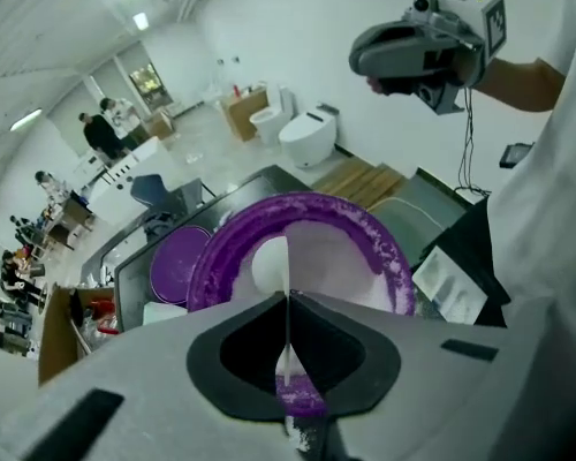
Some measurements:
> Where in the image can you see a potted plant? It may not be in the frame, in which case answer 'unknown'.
unknown
> Locate a white scoop with one point. It may not be in the frame, in which case answer 'unknown'.
column 270, row 262
